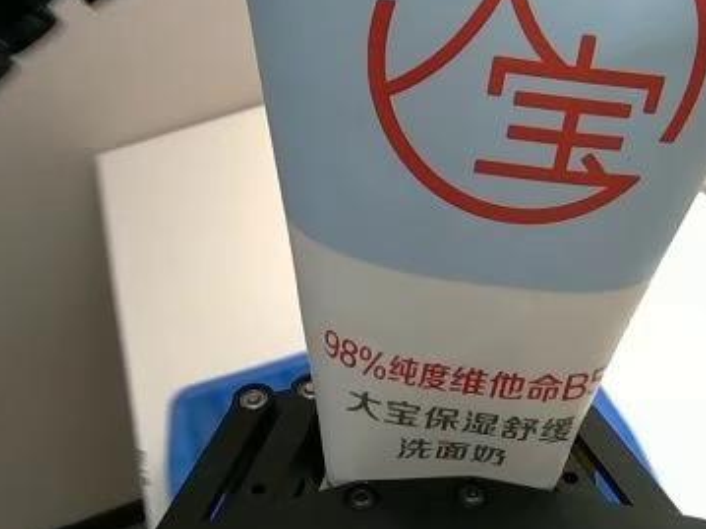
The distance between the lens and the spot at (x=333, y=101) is 86 mm.
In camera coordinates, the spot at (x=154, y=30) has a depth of 803 mm.
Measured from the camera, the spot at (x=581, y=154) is 84 mm away.
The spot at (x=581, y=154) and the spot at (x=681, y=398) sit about 469 mm from each other.
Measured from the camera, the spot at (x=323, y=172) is 93 mm away.
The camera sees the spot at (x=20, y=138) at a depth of 840 mm.
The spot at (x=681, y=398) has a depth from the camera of 501 mm.
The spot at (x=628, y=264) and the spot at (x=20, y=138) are 854 mm apart.
